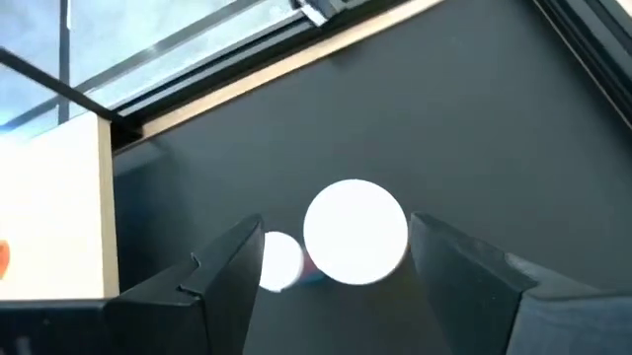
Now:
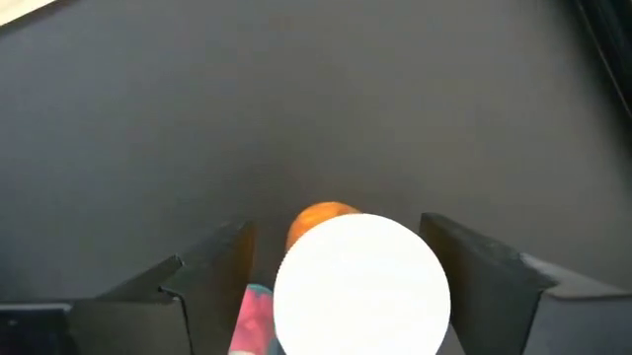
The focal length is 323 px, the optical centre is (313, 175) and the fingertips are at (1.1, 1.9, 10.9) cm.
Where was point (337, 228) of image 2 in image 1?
[337, 190]
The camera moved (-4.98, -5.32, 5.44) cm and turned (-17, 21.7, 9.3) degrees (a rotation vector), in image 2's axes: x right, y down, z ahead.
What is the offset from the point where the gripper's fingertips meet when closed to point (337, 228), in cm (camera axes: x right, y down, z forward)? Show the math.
Same point in image 1: (337, 190)
Lens distortion: small
With the camera's turn undone = (337, 190) rotated by (17, -21.7, -9.3) degrees = (204, 96)
Parallax in x = 204 - 337 = -133 px
Pixels from centre = 204 - 313 = -109 px
Depth = (focal length · move right - pixels from centre · move ahead) / parallax = (323 · (-4.98) - (-109) · 5.44) / (-133) = (-1608.54 - (-592.96)) / (-133) = -1015.58 / (-133) = 7.6 cm
Right of the camera = (x - centre x) · depth / focal length = (337 - 313) · 7.6 / 323 = 0.6 cm
Down from the camera = (y - centre y) · depth / focal length = (228 - 175) · 7.6 / 323 = 1.2 cm
Offset = (right, down, depth) - fingertips = (0.6, 1.2, 7.6) - (1.1, 1.9, 10.9) = (-0.5, -0.7, -3.3) cm
Is that point where the fingertips would close? maybe
